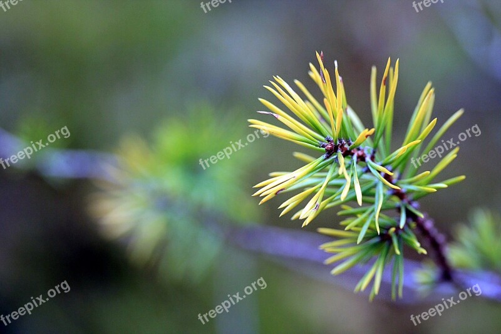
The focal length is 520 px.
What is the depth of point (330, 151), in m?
0.205
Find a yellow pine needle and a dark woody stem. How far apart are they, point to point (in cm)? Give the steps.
Yellow pine needle: at (290, 118), depth ~ 19.8 cm
Dark woody stem: at (421, 222), depth ~ 22.0 cm
Gap in the image plane ~ 7.2 cm
Depth gap = 22.0 - 19.8 = 2.2 cm
Total distance = sqrt(gap in the image plane**2 + depth gap**2) = sqrt(7.2**2 + 2.2**2) = 7.5 cm
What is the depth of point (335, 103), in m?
0.198
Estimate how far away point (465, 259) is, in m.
0.304
